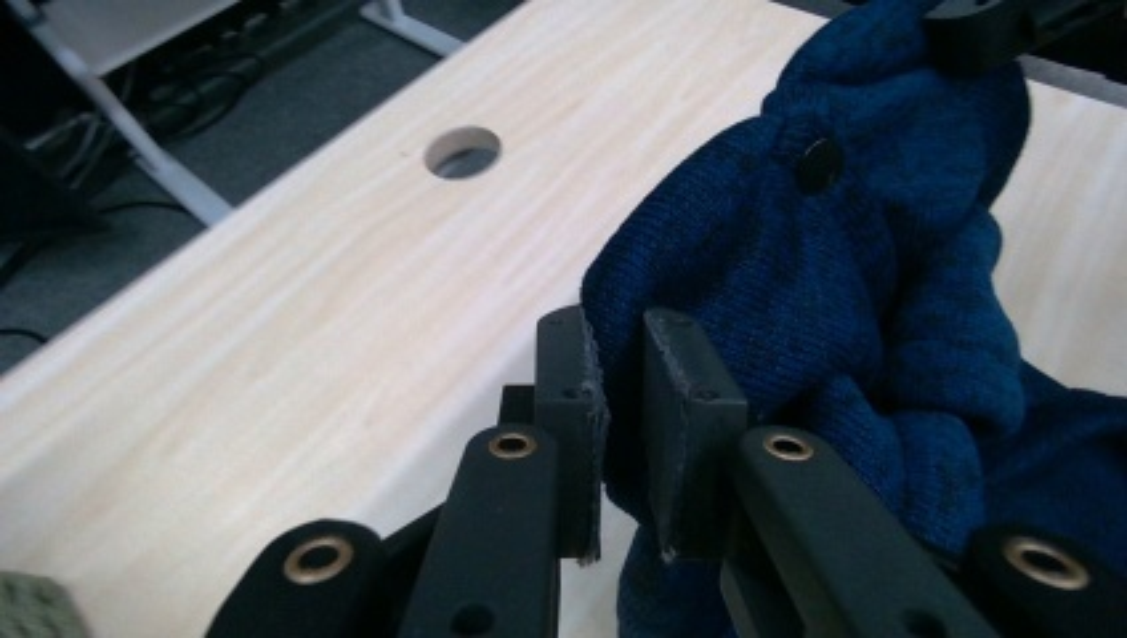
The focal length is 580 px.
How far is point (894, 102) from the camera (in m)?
0.13
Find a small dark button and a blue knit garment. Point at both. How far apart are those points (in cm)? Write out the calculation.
Small dark button: at (819, 166), depth ≈ 11.1 cm
Blue knit garment: at (827, 277), depth ≈ 10.5 cm
Gap across the image ≈ 2.2 cm
Depth gap = 11.1 − 10.5 = 0.6 cm
Distance = √(gap across the image² + depth gap²) = √(2.2² + 0.6²) = 2.3 cm
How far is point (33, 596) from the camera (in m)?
0.23
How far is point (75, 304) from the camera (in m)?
1.32
